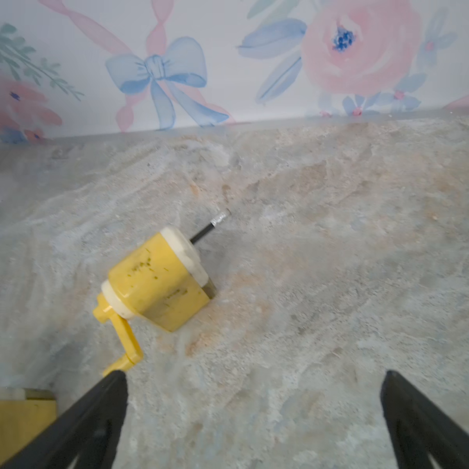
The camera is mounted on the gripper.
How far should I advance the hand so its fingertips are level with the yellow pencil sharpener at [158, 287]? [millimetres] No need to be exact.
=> 98
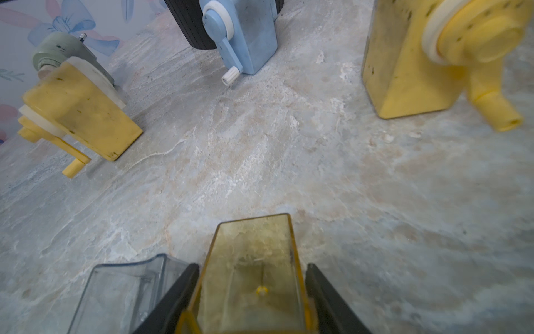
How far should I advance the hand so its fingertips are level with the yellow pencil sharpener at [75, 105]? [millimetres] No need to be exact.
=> 119
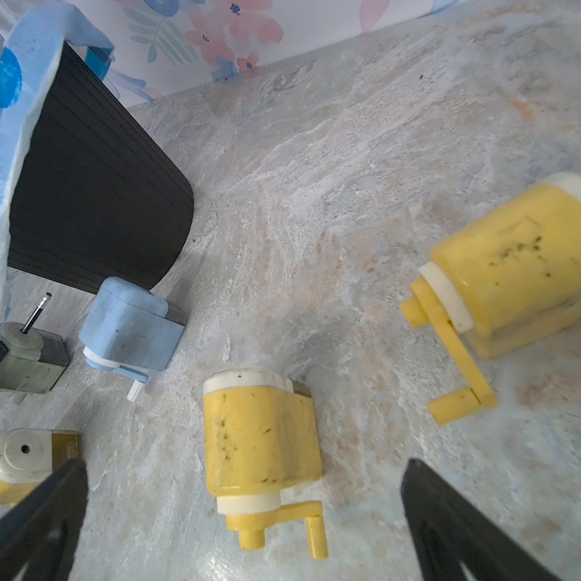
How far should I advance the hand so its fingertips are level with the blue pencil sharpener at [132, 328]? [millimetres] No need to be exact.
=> 181
